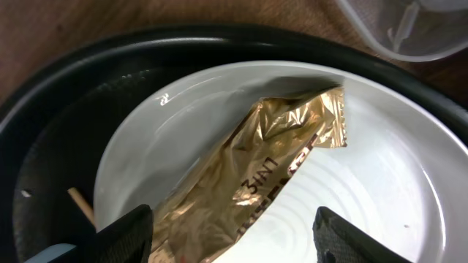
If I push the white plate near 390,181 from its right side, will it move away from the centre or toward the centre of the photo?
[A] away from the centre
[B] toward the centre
B
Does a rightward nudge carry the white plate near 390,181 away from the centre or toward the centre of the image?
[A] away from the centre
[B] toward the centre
A
